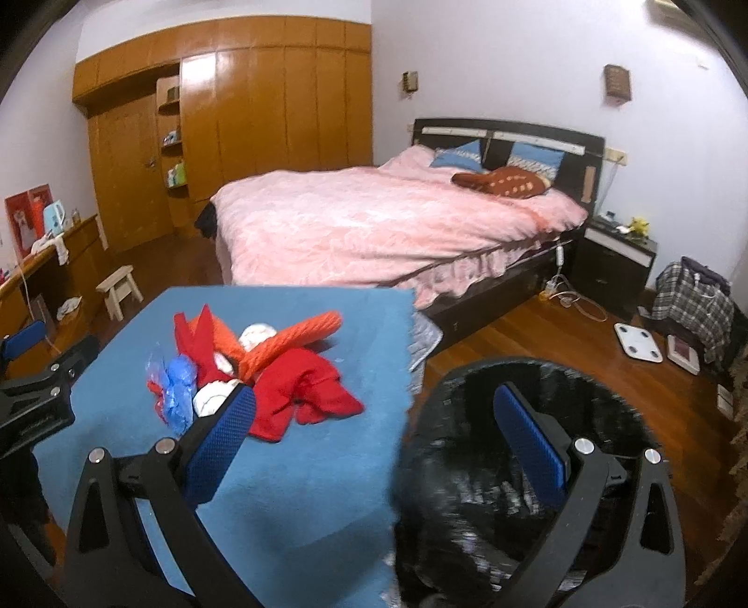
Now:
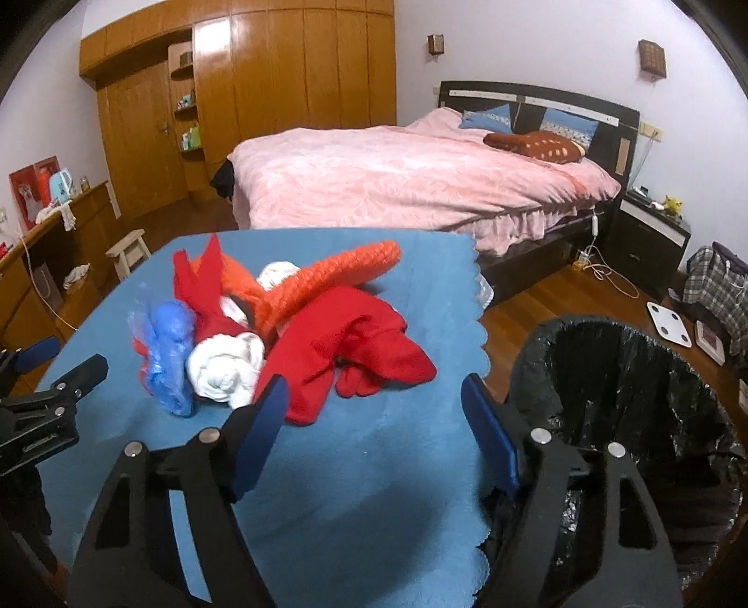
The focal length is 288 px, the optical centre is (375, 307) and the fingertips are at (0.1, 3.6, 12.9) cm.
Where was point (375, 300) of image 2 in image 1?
[318, 358]
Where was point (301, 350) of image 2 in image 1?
[270, 391]
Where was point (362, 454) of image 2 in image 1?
[310, 461]
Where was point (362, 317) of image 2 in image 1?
[309, 370]
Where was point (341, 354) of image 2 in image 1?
[296, 395]
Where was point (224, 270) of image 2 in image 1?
[215, 333]
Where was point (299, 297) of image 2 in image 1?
[267, 357]
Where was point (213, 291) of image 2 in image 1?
[208, 349]
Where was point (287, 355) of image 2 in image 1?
[261, 395]
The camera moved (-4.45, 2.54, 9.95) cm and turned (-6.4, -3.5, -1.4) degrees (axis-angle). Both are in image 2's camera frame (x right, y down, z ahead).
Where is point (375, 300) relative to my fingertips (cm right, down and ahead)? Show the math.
Match in image 1: (318, 358)
Lens distortion: small
With the camera's turn undone = (318, 358) rotated by (6.4, 3.5, 1.4) degrees = (336, 324)
Disparity in x = 336 - 375 = -39 px
Pixels from centre = 336 - 375 = -39 px
Depth = (focal length * move right - pixels from centre * move ahead) / disparity = (288 * (-4.45) - (-39) * 9.95) / (-39) = (-1281.6 - (-388.05)) / (-39) = -893.55 / (-39) = 22.9 cm
Right of the camera = (x - centre x) * depth / focal length = (375 - 375) * 22.9 / 288 = 0.0 cm
Down from the camera = (y - centre y) * depth / focal length = (300 - 307) * 22.9 / 288 = -0.6 cm
Offset = (right, down, depth) - fingertips = (0.0, -0.6, 22.9) - (0.1, 3.6, 12.9) = (-0.1, -4.2, 10.0) cm
Between the fingers? no
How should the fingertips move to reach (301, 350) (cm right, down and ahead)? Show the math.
Match in image 1: (270, 391)
Lens distortion: too large to triangulate
Depth by eye ≈ 19.8 cm
Right of the camera = (x - centre x) * depth / focal length = (301 - 375) * 19.8 / 288 = -5.1 cm
Down from the camera = (y - centre y) * depth / focal length = (350 - 307) * 19.8 / 288 = 3.0 cm
Offset = (right, down, depth) - fingertips = (-5.1, 3.0, 19.8) - (0.1, 3.6, 12.9) = (-5.2, -0.6, 6.9) cm
Between the fingers? no
